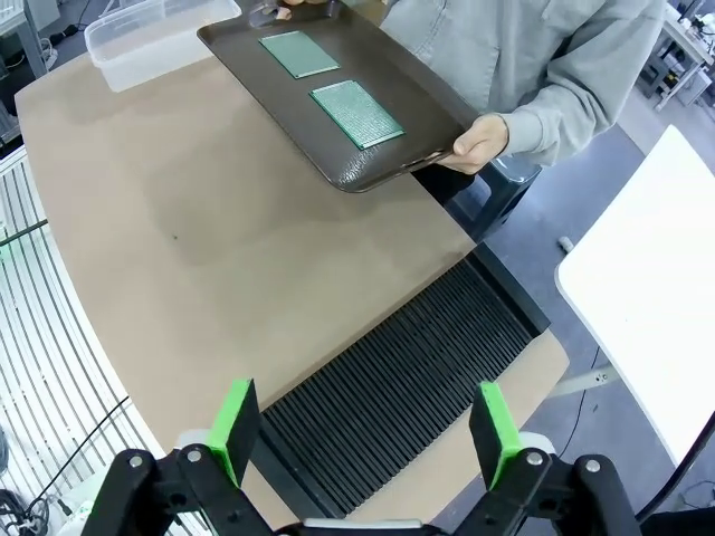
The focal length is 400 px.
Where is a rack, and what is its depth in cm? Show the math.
Position in the image: (413, 380)
Endpoints: (358, 341), (437, 437)
Apparent size = sqrt((437 - 358)^2 + (437 - 341)^2) = 124 px
Physical size: about 17.8 cm
Distance = focal length * physical size / apparent size = 400 * 17.8 / 124 = 57.4 cm
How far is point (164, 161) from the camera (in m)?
0.63
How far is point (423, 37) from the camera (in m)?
0.60
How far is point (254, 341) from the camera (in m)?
0.55
